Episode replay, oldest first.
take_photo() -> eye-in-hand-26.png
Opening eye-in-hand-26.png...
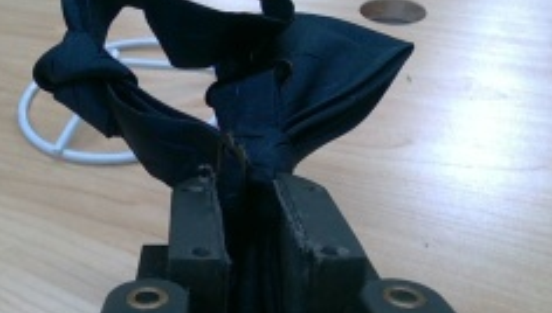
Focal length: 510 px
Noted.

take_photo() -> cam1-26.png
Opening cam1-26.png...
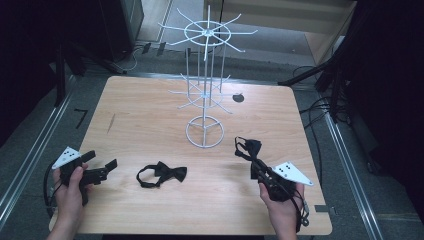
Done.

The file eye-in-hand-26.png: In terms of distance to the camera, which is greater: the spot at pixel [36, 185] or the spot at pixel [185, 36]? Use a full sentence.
Of the spot at pixel [36, 185] and the spot at pixel [185, 36], the one farther from the camera is the spot at pixel [36, 185].
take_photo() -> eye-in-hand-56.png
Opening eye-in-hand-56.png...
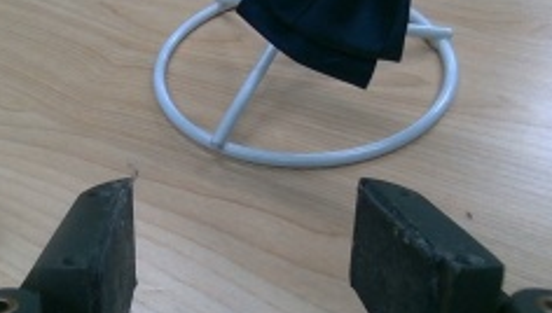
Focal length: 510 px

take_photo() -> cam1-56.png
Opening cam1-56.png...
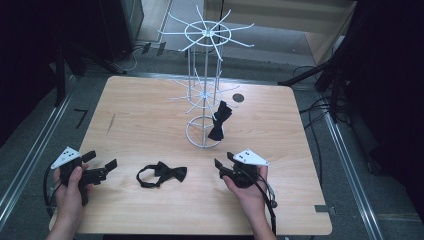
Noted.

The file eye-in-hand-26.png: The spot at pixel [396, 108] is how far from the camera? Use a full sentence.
The spot at pixel [396, 108] lies at roughly 12.2 in from the camera.
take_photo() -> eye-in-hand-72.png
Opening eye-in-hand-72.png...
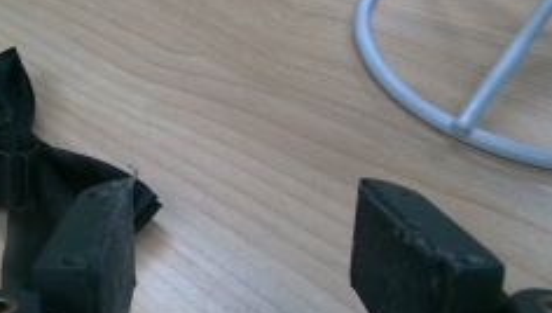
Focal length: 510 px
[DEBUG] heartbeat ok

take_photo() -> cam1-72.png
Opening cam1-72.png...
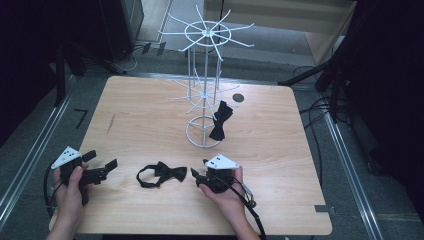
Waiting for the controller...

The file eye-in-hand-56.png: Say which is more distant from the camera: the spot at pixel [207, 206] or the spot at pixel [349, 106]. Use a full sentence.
Of the spot at pixel [207, 206] and the spot at pixel [349, 106], the one farther from the camera is the spot at pixel [349, 106].
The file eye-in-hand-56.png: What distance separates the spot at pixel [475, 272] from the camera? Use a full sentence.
The depth of the spot at pixel [475, 272] is 2.9 in.
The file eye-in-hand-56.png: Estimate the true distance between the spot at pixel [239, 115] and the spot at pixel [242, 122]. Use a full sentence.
The vector from the spot at pixel [239, 115] to the spot at pixel [242, 122] has a length of 0.5 in.
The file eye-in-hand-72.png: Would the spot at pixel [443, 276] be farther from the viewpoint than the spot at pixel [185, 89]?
Nope.
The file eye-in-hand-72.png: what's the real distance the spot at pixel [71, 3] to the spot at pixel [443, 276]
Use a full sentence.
The 3D distance between the spot at pixel [71, 3] and the spot at pixel [443, 276] comes to 8.2 in.
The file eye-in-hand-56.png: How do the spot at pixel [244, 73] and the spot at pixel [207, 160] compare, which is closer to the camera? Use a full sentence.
The spot at pixel [244, 73] and the spot at pixel [207, 160] differ in depth, and the closer of them is the spot at pixel [207, 160].
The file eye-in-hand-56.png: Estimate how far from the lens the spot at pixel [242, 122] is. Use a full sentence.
The camera is separated from the spot at pixel [242, 122] by 8.6 in.
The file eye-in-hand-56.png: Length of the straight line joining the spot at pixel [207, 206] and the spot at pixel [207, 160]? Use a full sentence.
The vector from the spot at pixel [207, 206] to the spot at pixel [207, 160] has a length of 1.0 in.
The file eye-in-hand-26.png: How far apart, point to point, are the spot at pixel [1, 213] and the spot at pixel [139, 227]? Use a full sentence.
As the crow flies, the spot at pixel [1, 213] to the spot at pixel [139, 227] is 2.9 in.
